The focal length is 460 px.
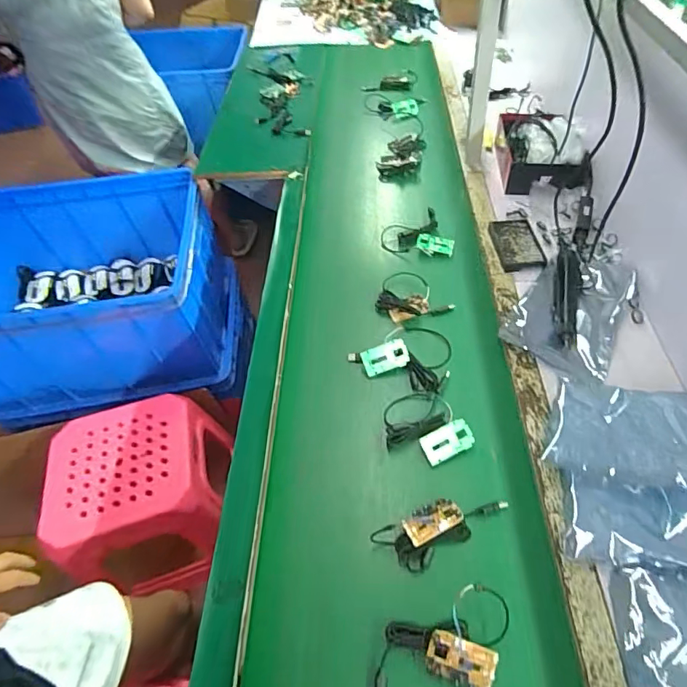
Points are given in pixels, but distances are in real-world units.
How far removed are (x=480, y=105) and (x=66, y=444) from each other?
48.74 inches

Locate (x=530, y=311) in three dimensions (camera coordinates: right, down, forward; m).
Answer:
(0.372, -0.068, 0.849)

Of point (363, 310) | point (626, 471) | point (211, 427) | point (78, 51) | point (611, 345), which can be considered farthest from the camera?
point (78, 51)

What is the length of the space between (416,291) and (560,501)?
0.454 meters

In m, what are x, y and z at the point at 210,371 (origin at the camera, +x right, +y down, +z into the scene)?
(-0.335, 0.064, 1.278)

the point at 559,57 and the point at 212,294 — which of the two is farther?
the point at 559,57

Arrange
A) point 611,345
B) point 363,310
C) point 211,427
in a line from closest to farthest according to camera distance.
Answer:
point 611,345
point 363,310
point 211,427

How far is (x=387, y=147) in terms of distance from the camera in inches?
49.25

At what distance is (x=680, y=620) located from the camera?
55.5 cm

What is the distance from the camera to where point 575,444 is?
65.6 cm

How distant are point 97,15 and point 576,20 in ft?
5.124

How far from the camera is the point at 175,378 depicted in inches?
50.02

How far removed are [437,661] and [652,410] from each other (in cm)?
46.7

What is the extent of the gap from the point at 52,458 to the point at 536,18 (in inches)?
79.55

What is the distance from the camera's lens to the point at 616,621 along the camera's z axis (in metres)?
0.566

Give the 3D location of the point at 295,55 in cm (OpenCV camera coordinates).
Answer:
(-18.3, -117.4, 181.1)

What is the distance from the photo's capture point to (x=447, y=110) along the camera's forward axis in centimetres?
137.3

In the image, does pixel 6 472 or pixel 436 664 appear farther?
pixel 6 472

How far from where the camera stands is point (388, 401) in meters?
0.789

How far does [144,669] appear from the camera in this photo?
2.702 ft

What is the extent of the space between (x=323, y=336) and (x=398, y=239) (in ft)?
0.910

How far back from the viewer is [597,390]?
2.349ft
